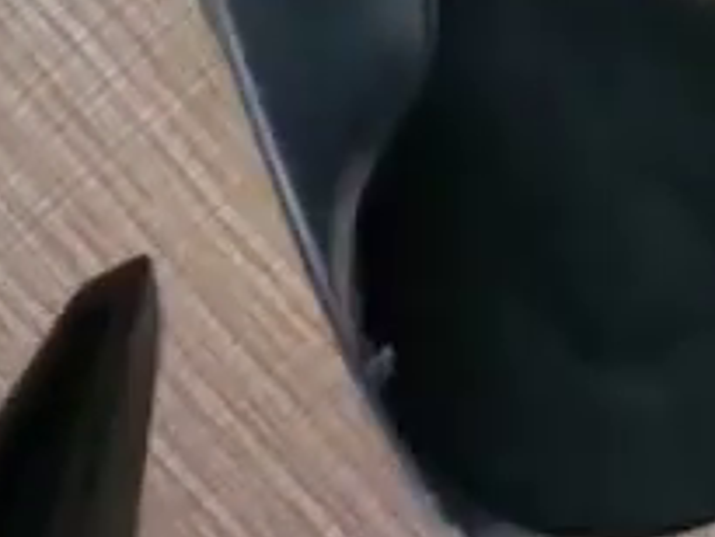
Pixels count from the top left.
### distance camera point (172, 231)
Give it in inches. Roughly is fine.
7

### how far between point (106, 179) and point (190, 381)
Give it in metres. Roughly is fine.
0.04

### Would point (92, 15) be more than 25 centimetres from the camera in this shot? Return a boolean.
false

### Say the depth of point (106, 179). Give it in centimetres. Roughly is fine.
18

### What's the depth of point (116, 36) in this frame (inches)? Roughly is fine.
7

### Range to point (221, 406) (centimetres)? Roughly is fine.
19

